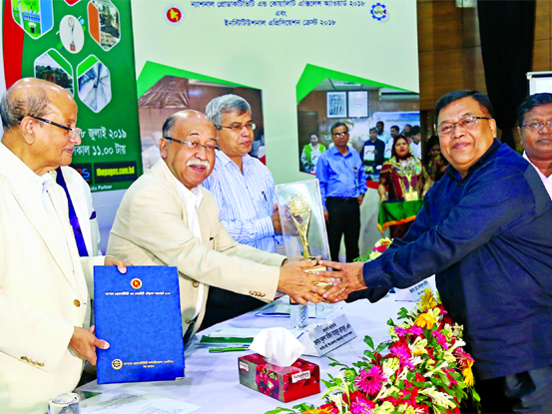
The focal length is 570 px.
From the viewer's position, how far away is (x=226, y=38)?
5881mm

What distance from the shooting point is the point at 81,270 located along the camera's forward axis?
2116 millimetres

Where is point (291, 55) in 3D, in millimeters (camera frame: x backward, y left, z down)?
(-6140, -173, -1643)

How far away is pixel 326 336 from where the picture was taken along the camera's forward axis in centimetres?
221

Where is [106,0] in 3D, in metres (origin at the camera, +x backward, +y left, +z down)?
(-5.34, 1.60, -1.94)

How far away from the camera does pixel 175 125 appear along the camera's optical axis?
8.61ft

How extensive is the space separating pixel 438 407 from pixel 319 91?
197 inches

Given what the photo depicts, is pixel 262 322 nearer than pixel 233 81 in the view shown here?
Yes

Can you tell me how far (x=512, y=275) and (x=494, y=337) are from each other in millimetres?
225

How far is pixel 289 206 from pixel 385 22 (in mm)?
4158

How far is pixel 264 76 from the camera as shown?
239 inches

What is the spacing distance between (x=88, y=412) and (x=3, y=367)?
378mm

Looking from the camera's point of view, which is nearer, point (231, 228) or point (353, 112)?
point (231, 228)

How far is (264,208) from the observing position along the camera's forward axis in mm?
3905

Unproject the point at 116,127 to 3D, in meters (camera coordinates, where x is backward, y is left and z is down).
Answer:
(-5.44, 1.53, -0.77)

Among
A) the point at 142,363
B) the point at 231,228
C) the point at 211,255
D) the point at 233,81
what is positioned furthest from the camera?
the point at 233,81

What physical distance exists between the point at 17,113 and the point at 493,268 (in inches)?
69.0

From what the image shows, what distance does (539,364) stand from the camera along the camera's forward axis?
1927 millimetres

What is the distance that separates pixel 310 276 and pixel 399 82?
441 cm

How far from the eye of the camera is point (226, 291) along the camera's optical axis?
10.1ft

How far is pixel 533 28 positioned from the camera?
24.3 feet

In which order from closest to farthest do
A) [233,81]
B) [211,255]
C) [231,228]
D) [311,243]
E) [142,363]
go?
1. [142,363]
2. [211,255]
3. [311,243]
4. [231,228]
5. [233,81]

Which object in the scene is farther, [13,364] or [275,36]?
[275,36]
